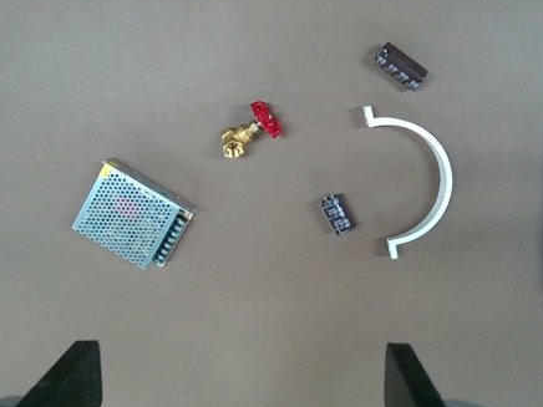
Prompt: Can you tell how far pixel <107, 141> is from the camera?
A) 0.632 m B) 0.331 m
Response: A

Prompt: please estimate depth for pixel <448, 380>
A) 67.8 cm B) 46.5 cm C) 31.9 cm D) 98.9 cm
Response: A

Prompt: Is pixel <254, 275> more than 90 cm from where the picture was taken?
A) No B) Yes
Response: A

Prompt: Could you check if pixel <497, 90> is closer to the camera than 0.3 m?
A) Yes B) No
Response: B

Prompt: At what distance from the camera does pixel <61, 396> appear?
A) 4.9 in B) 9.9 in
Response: A

